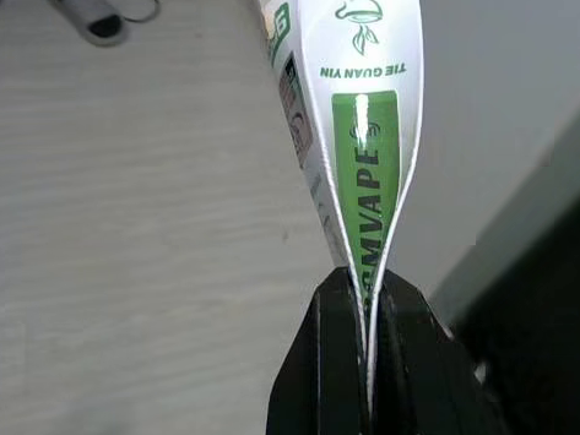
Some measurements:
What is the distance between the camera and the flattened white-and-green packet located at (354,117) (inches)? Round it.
About 4 inches.
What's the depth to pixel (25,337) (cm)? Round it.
About 85 centimetres.
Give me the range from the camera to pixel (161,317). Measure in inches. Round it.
About 34 inches.
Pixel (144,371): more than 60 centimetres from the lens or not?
Yes.
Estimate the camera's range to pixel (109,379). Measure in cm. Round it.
About 82 centimetres.
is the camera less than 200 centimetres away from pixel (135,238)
Yes.
